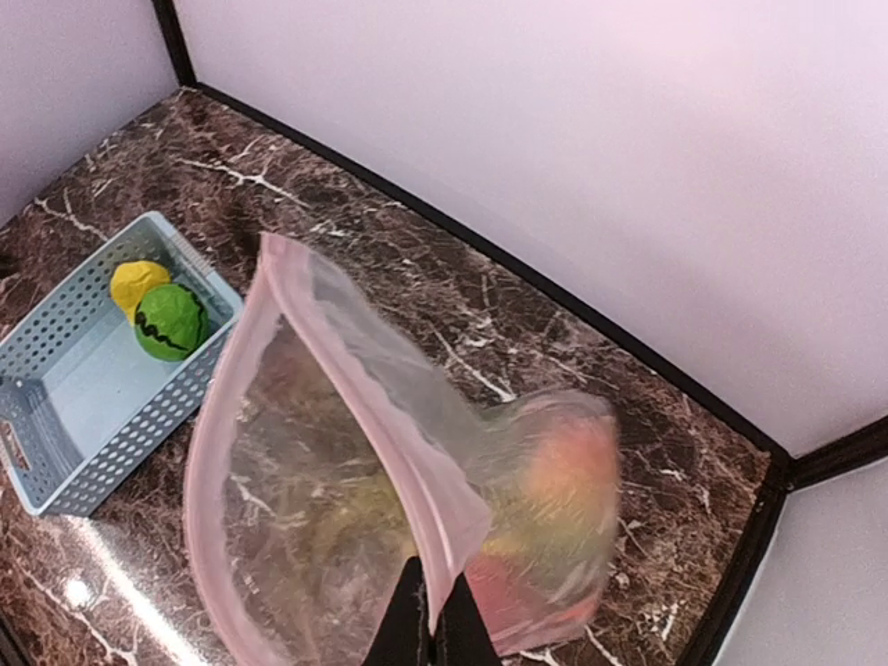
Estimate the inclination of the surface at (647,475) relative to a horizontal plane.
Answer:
Around 0°
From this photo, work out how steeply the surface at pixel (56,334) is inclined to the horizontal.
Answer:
Around 84°
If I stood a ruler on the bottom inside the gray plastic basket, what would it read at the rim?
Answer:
Around 8.1 cm
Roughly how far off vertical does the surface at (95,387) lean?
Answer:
Around 90°
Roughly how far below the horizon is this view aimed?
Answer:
Around 61°
